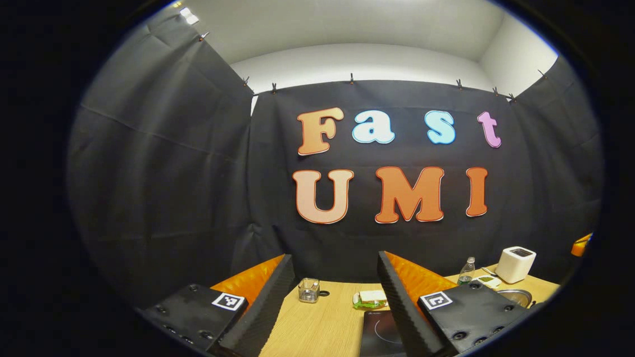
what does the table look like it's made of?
light wood

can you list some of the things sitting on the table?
a glass, a clear bottle, a white boxy appliance

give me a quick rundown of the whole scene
a fisheye view shows a two-fingered gripper reaching over a light table with a few small items on it. black cloth hangs behind the table, with big colourful letters stuck on it. a pale wall and ceiling show above the cloth.

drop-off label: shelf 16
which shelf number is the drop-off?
shelf 16

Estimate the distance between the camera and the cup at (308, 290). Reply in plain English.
In camera coordinates, the cup at (308, 290) has a depth of 57.3 centimetres.

